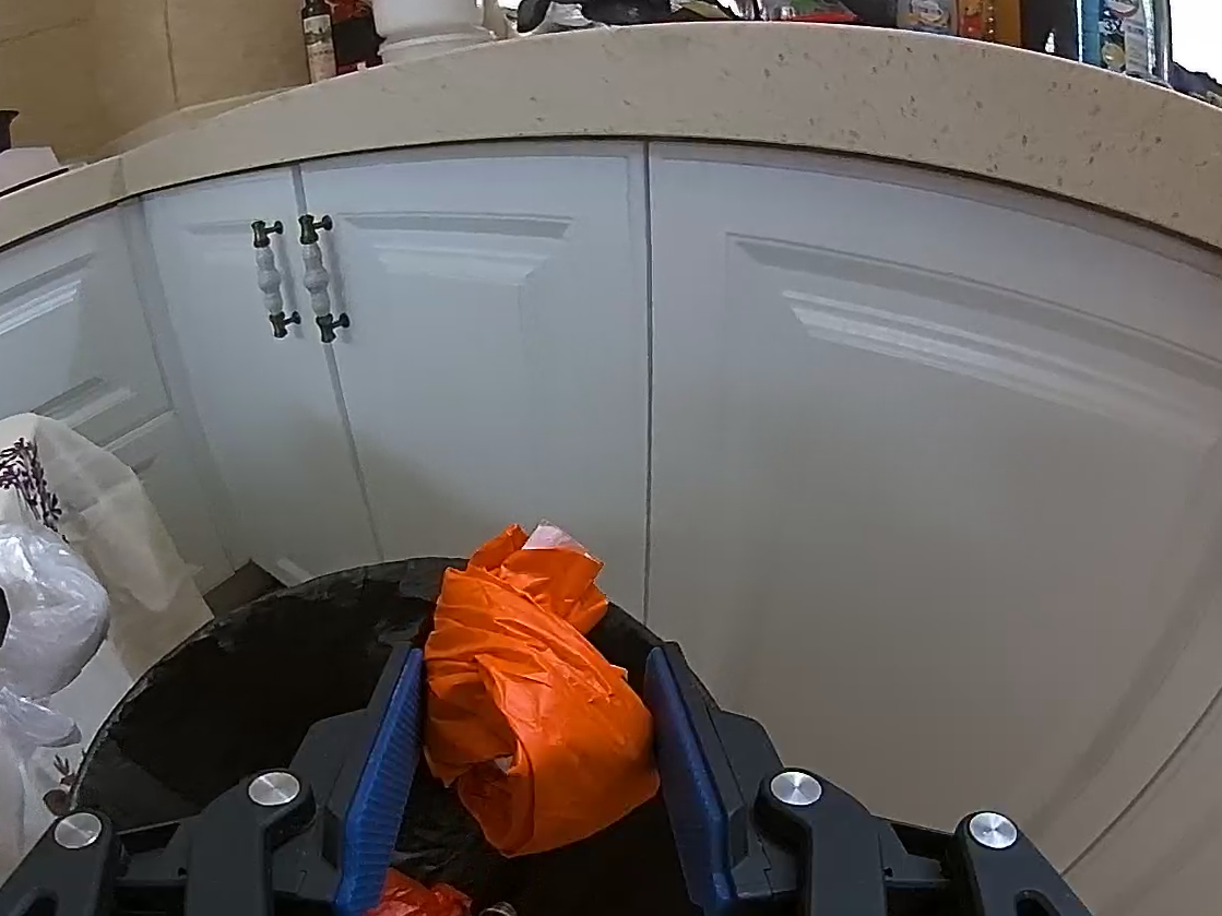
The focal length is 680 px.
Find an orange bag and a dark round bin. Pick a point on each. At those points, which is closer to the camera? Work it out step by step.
Orange bag: pixel (538, 734), depth ≈ 9.2 cm
Dark round bin: pixel (223, 709), depth ≈ 29.4 cm
Depths: 9.2 < 29.4
Closer to the camera: orange bag
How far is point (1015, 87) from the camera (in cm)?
18.5
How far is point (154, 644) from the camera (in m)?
0.51
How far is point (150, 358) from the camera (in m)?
0.83
